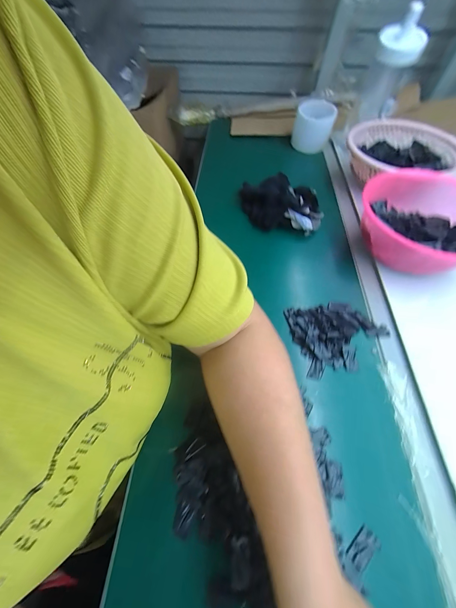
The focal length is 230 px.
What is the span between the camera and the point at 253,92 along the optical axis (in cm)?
82.6

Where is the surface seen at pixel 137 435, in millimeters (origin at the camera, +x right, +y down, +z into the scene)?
(-82, 119, 202)

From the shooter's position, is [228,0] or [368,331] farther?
[228,0]

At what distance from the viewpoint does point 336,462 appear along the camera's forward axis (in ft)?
0.835

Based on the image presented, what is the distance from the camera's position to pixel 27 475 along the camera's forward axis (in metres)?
0.138

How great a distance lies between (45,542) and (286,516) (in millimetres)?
167

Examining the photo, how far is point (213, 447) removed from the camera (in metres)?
0.252

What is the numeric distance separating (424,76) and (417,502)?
1.143 m

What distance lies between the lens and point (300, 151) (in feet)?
2.004

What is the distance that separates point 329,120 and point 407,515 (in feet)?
2.192

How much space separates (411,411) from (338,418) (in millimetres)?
88

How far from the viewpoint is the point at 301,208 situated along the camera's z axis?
42.8cm

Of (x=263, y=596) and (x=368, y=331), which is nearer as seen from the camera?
(x=263, y=596)

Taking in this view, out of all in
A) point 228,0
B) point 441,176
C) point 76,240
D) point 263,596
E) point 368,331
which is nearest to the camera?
point 76,240

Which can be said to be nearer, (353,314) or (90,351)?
(90,351)

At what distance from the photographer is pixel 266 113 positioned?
68.4cm

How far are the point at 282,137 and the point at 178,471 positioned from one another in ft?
2.410

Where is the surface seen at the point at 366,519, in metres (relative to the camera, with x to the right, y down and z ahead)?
(0.135, 0.213, 0.229)

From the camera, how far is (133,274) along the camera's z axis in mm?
149

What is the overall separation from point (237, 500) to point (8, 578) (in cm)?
17.7

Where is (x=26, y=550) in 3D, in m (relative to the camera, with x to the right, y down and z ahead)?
(-0.133, 0.162, 0.141)

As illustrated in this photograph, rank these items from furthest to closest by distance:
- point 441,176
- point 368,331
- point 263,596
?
point 441,176
point 368,331
point 263,596

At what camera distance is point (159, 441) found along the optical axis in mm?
257
